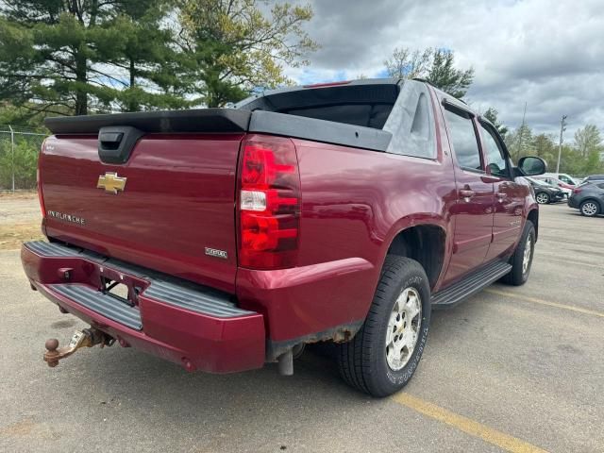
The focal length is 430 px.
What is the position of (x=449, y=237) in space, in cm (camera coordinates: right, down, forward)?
(105, 8, 307)

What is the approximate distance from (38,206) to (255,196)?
11.5m

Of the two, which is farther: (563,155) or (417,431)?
(563,155)

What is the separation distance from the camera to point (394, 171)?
2.42 metres

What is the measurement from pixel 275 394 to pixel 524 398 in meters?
1.54

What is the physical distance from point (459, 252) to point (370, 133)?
152cm

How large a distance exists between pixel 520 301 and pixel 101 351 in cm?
419

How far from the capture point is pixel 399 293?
2.50 meters

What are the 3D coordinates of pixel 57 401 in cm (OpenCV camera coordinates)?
(-141, 101, 249)

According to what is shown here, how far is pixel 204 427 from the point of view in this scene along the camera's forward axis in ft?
7.54

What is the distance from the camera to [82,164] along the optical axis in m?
2.51

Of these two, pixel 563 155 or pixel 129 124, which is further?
pixel 563 155

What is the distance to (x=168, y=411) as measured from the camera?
8.00ft

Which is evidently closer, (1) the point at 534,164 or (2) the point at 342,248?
(2) the point at 342,248

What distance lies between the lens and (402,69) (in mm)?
34469

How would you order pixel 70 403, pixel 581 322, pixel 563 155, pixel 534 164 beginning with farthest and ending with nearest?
pixel 563 155 > pixel 534 164 > pixel 581 322 > pixel 70 403

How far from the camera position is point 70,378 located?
275 cm

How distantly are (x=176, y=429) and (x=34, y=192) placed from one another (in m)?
14.9

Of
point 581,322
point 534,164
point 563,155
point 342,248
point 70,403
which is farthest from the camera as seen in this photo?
point 563,155

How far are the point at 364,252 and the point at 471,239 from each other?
1.70 metres

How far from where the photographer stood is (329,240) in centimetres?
200

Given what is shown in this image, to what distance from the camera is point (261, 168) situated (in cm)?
179

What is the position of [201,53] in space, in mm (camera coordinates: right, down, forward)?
(-4771, -8221, 20531)
